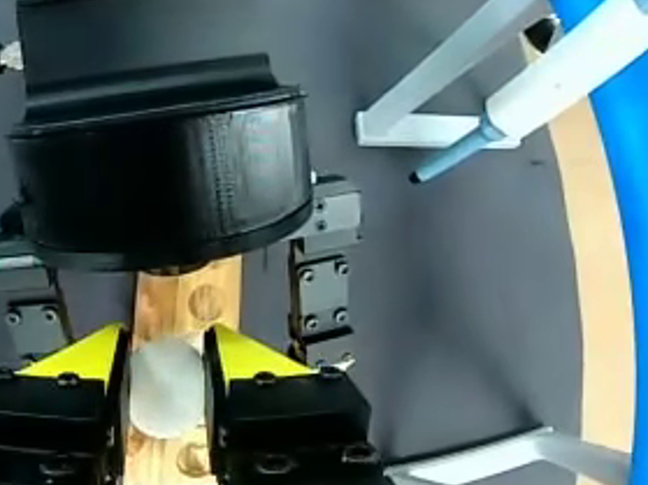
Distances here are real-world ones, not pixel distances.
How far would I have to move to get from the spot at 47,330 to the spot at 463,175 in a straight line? Around 36.3 cm.
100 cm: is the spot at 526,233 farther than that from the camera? No.
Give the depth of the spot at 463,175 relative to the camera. Somewhere near 42.6 cm.
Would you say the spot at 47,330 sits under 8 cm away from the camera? No.
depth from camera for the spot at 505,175 I'd estimate 43.7 cm.
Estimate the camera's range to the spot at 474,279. Looks like 40.6 cm.
